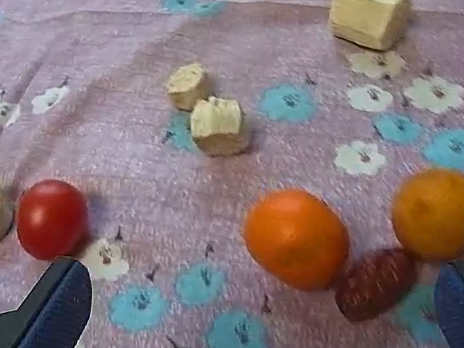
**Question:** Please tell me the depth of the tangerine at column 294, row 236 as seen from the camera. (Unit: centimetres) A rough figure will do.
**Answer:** 15

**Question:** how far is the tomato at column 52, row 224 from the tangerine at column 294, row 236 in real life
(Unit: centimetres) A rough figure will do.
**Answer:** 9

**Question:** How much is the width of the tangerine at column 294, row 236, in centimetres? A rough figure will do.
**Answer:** 3

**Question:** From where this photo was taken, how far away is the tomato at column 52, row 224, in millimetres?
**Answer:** 175

